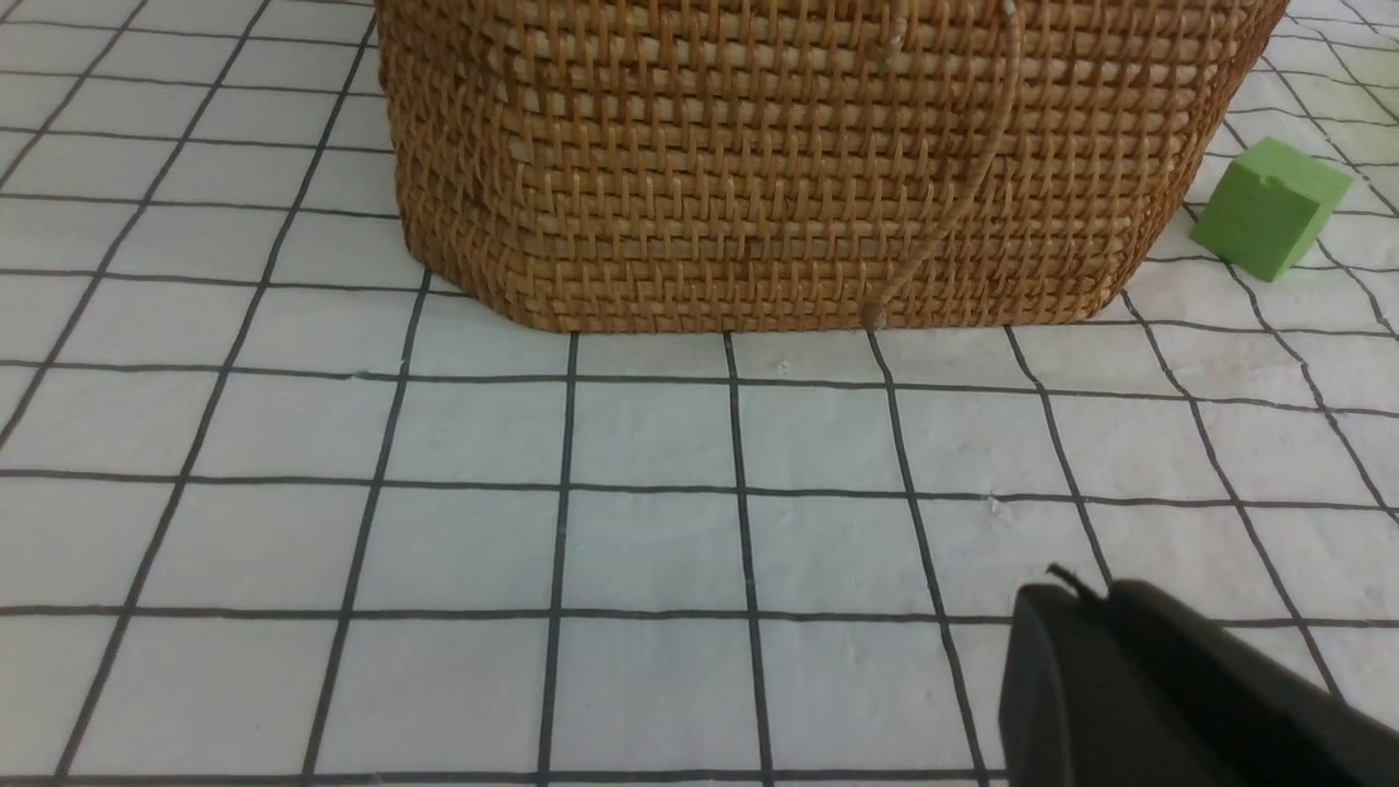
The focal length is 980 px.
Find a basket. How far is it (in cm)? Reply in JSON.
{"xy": [809, 164], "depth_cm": 26.7}
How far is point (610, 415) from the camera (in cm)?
27.6
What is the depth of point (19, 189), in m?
0.33
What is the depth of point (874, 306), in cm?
30.5
